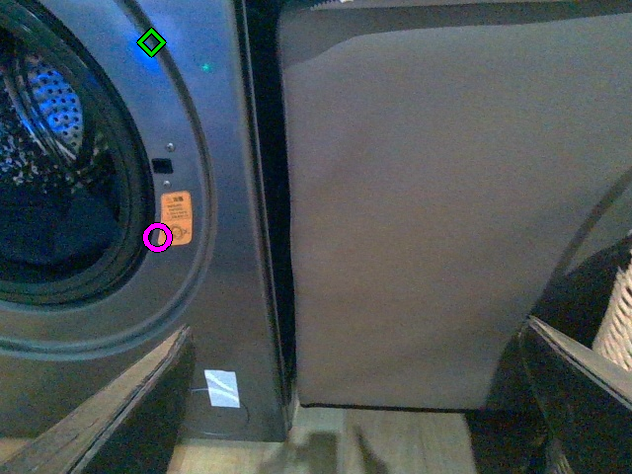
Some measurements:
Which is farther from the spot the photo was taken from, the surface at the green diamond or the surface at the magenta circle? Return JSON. {"answer": "surface at the magenta circle"}
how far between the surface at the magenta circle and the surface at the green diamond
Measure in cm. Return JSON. {"answer_cm": 17.6}
